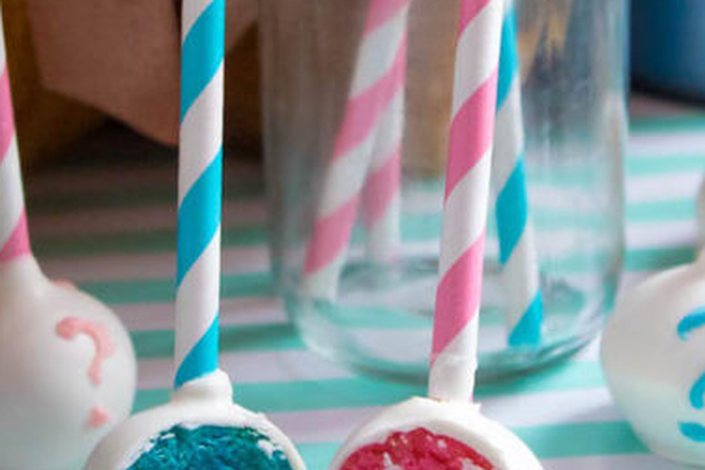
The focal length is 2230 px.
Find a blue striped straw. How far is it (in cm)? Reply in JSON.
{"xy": [515, 203], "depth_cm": 42.0}
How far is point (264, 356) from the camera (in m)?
0.44
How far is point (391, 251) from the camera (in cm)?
44.8
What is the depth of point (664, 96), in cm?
56.4
